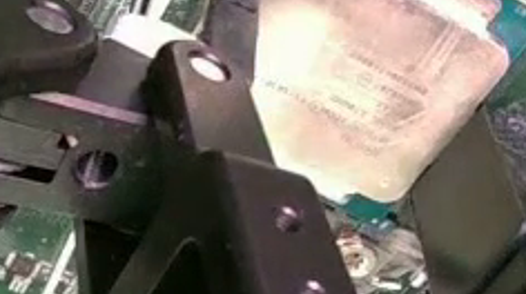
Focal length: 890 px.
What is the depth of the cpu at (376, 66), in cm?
15.1
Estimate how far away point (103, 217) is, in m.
0.108
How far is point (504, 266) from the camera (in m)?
0.128
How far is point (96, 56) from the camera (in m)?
0.112
